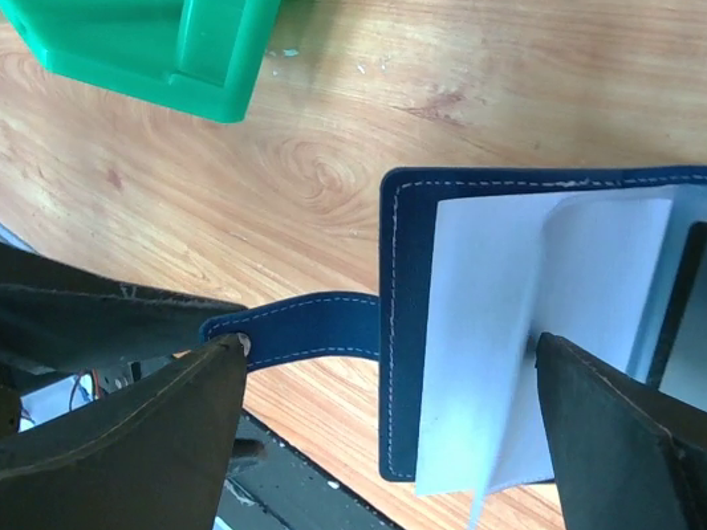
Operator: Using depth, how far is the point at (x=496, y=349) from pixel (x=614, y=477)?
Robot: Between the point at (x=496, y=349) and pixel (x=614, y=477), the distance is 2.1 inches.
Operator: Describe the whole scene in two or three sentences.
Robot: A dark blue cover with pale stitching lies open on a wood-grain surface, with white paper inside it and a strap sticking out from its left side. Black gripper fingers reach in from the bottom and left, one of them close to the end of the strap. Part of a green plastic container shows at the top left.
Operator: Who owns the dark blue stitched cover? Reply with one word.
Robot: Unknown
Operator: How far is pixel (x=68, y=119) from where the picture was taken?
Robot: Pixel (x=68, y=119) lies at roughly 15.8 inches from the camera.
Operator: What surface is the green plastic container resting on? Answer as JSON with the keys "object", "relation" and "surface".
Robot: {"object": "green plastic container", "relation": "on", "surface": "wood-grain tabletop"}
